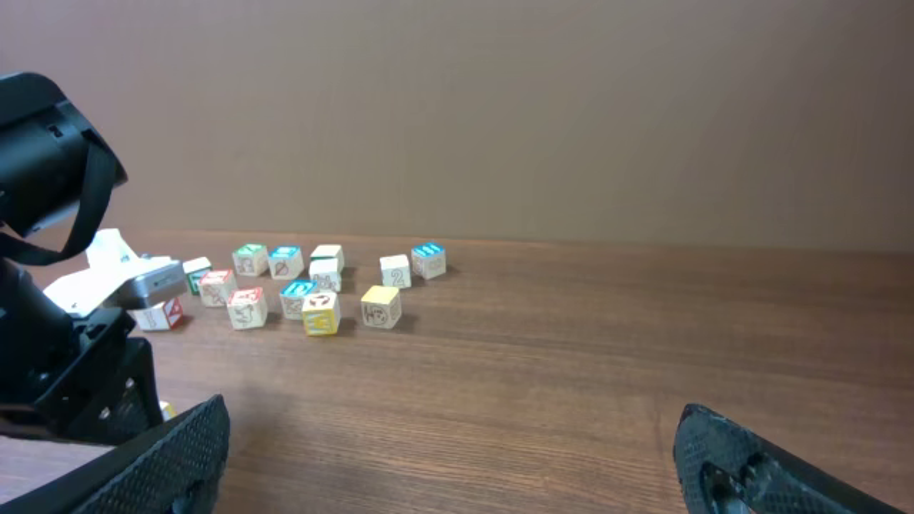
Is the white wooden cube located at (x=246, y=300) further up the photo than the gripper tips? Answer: yes
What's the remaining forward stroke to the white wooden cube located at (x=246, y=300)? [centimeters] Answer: 33 centimeters
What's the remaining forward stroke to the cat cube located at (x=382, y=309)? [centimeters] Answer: 31 centimeters
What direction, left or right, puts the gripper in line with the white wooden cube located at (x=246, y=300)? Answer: left
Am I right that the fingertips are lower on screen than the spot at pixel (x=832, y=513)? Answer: no
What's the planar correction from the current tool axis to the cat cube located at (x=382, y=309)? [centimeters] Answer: left: 7 centimeters; down: 16 centimeters
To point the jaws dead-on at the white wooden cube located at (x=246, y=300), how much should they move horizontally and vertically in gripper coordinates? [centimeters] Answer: left: 21 centimeters; down: 16 centimeters
